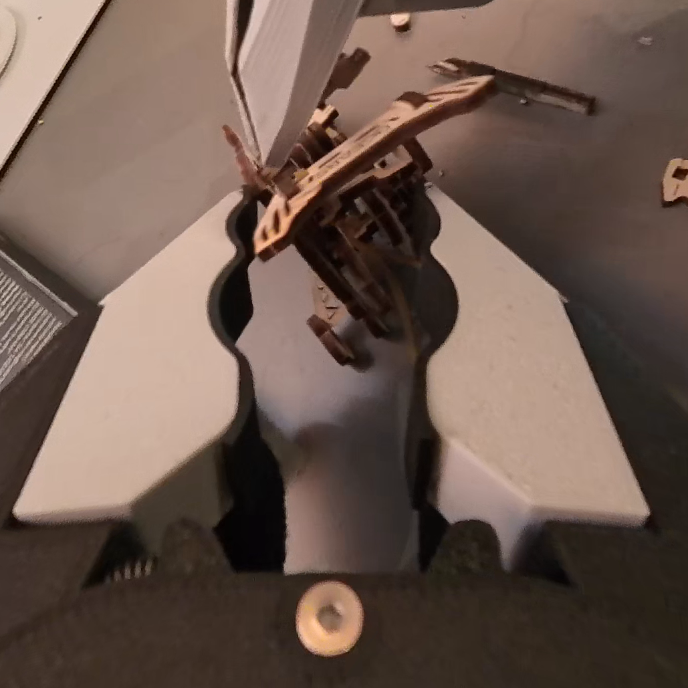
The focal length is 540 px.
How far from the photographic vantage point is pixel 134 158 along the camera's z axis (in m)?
0.22

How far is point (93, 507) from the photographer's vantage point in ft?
0.22

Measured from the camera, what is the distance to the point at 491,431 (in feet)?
0.24

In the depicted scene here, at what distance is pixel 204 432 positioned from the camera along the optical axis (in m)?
0.07

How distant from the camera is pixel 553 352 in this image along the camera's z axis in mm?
85

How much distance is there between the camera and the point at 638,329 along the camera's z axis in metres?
0.14

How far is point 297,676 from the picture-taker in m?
0.05

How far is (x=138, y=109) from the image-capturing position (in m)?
0.23

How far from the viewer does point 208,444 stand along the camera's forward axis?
7.2 centimetres
